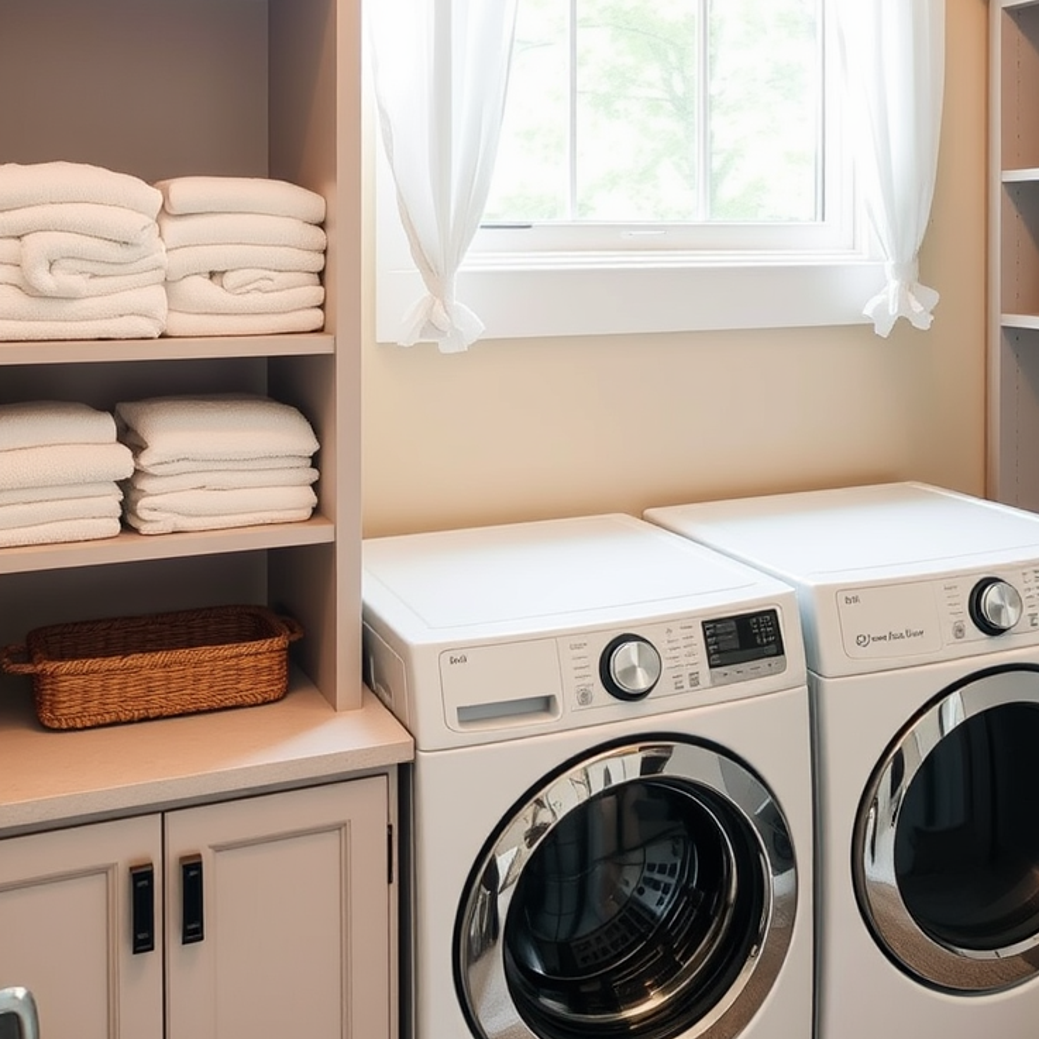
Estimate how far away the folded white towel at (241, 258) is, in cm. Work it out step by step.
Edge pixels: (166, 267), (323, 267)
Real size ≈ 20.1 cm
Apparent size = 323 − 166 = 157 px
Focal length ≈ 1420 px
Depth = focal length × real size / apparent size = 1420 × 20.1 / 157 = 181.8 cm
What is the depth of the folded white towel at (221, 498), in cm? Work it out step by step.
Edge pixels: (127, 504), (315, 498)
Real size ≈ 24.2 cm
Apparent size = √((315 − 127)² + (504 − 498)²) = 188 px
Depth = focal length × real size / apparent size = 1420 × 24.2 / 188 = 182.8 cm
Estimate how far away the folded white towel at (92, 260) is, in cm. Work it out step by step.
Edge pixels: (0, 267), (166, 264)
Real size ≈ 20.0 cm
Apparent size = √((166 − 0)² + (267 − 264)²) = 166 px
Depth = focal length × real size / apparent size = 1420 × 20.0 / 166 = 171.1 cm
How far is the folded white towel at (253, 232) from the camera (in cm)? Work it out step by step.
Edge pixels: (160, 231), (325, 233)
Real size ≈ 21.1 cm
Apparent size = √((325 − 160)² + (233 − 231)²) = 165 px
Depth = focal length × real size / apparent size = 1420 × 21.1 / 165 = 181.6 cm
